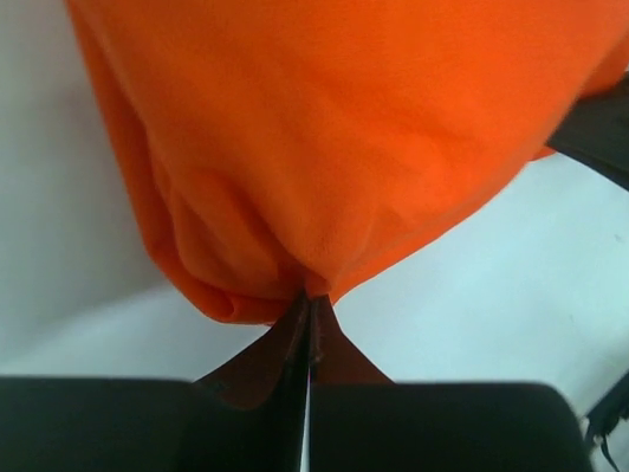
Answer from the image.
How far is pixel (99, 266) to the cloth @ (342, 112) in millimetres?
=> 83
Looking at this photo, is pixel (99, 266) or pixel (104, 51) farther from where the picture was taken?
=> pixel (99, 266)
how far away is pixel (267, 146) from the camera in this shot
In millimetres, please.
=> 113
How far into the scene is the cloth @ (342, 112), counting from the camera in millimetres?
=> 115
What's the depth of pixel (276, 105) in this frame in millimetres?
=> 110
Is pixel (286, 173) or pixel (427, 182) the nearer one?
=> pixel (286, 173)
